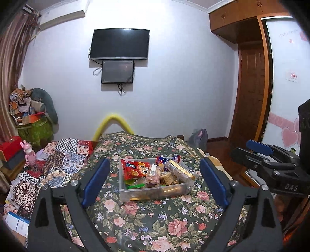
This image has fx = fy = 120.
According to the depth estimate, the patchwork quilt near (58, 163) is 70.0 centimeters from the camera.
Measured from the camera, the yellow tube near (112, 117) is 150.7 centimeters away.
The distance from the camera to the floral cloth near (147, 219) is 27.0 centimeters.
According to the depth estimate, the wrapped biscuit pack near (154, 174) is 35.6 centimeters from the camera.
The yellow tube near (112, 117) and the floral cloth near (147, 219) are 140.0 centimeters apart.
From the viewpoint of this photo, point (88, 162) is 54.7 centimeters away.
